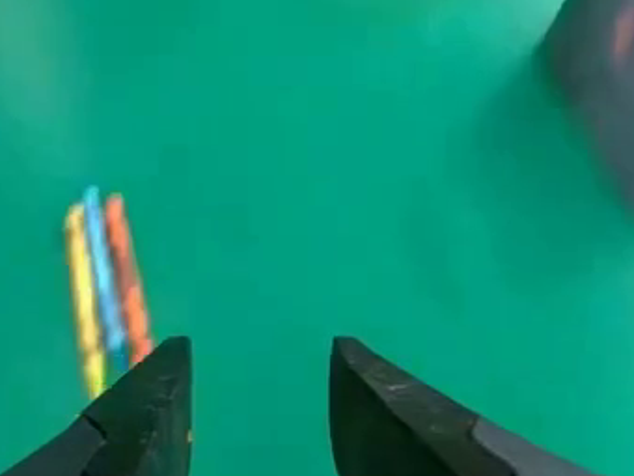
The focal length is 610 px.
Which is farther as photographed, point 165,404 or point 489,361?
point 489,361

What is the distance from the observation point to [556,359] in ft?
0.977

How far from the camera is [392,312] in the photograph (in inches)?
11.61

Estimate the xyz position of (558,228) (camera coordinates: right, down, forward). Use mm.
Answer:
(116, -4, 319)

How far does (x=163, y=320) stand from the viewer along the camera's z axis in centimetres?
27.9

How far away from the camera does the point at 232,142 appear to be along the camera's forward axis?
31.2 cm

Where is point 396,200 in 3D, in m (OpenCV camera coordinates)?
(0.038, -0.018, 0.313)

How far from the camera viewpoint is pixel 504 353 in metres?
0.295

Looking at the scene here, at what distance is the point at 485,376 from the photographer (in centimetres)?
29.1

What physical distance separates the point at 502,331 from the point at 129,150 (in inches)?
7.97

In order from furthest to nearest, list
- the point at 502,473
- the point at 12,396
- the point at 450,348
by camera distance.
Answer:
the point at 450,348 > the point at 12,396 > the point at 502,473

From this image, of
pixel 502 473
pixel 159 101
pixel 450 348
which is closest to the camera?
pixel 502 473

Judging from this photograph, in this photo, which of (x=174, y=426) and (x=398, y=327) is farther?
(x=398, y=327)

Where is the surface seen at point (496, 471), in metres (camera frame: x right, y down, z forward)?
(0.019, 0.024, 0.066)

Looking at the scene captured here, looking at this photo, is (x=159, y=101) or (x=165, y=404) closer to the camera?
(x=165, y=404)

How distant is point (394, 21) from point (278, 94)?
7.7 centimetres

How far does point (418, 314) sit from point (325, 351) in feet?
0.157

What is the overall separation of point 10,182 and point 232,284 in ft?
0.414

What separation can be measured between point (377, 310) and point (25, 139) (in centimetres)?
19.9

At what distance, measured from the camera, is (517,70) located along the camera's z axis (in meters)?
0.345

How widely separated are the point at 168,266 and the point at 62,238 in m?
0.055

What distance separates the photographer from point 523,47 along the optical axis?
13.76 inches

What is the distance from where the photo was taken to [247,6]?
33.9 cm
